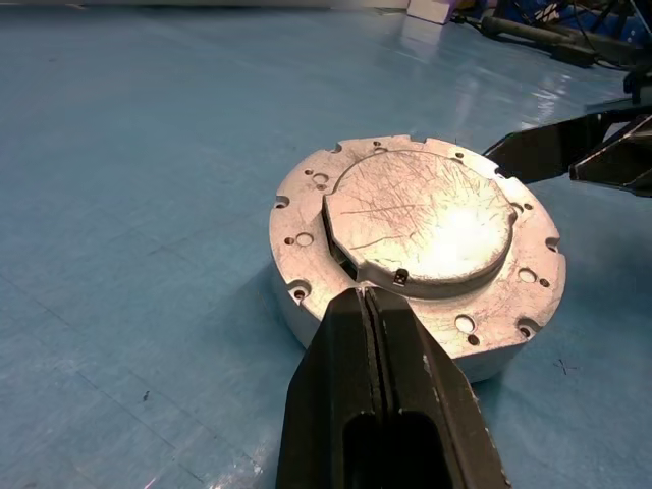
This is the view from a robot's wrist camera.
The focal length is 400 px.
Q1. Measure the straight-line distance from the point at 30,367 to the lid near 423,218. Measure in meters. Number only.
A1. 0.120

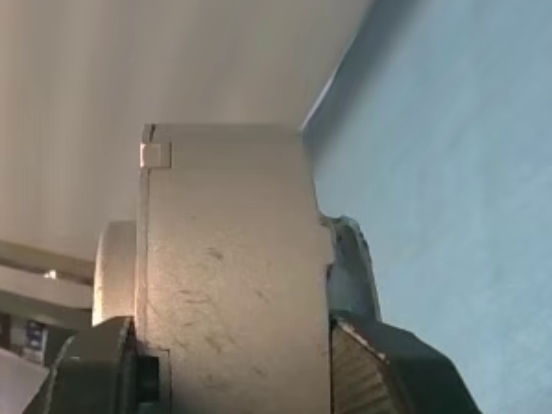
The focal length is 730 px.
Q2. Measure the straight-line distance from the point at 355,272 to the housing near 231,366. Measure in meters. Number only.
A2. 0.028

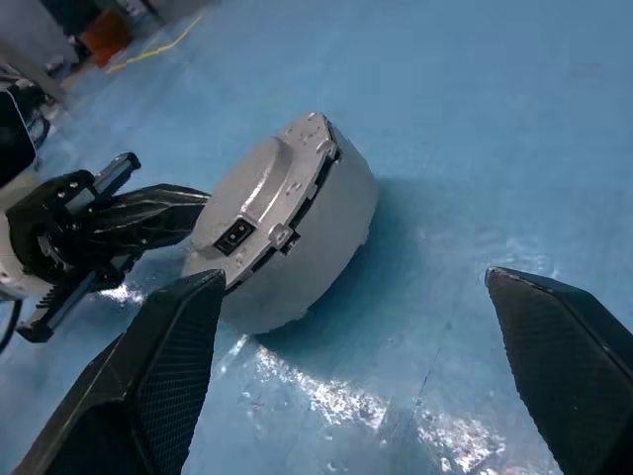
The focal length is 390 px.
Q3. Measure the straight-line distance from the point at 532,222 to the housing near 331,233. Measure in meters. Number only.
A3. 0.073

